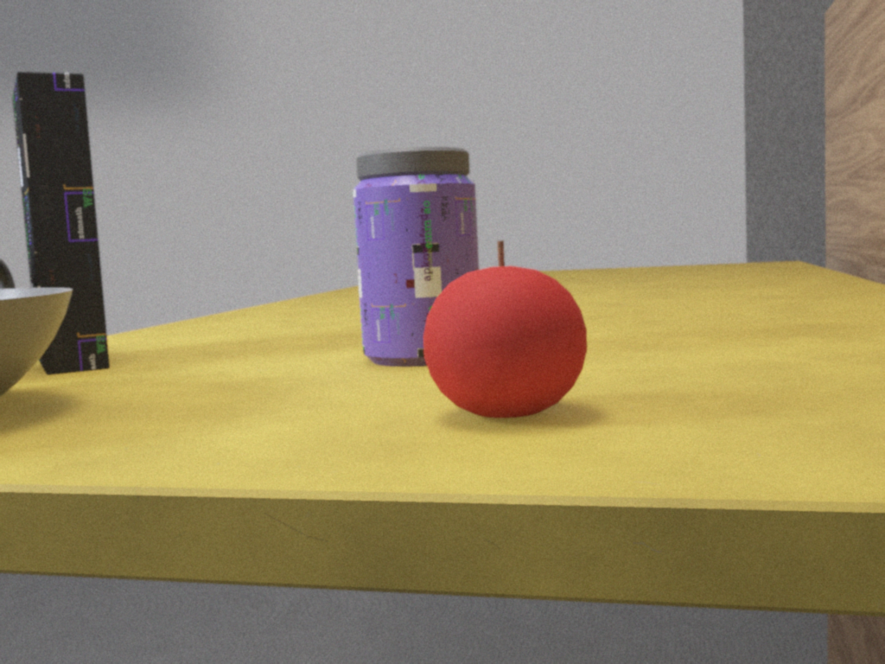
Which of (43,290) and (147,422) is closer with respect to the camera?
(147,422)

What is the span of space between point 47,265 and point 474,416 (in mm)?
317

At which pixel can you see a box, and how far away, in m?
(61,213), 0.546 m

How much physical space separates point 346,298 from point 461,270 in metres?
0.63

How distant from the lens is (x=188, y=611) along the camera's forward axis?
7.530 ft

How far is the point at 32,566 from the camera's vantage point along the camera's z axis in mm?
291

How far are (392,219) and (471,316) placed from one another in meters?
0.18

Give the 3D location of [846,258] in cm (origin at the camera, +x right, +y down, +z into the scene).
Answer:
(60.1, -11.0, 135.1)

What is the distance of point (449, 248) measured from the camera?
501 mm

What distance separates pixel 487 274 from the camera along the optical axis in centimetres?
34.2

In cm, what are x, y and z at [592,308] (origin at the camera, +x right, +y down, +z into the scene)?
(13.6, -2.2, 82.3)

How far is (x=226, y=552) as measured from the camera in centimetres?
27.4

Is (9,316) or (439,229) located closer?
(9,316)

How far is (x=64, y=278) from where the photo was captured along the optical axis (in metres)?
0.55

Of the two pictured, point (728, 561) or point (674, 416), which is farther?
point (674, 416)

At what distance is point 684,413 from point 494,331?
0.08m

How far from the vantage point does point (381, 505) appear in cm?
26.0

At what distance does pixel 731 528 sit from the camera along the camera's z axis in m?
0.24
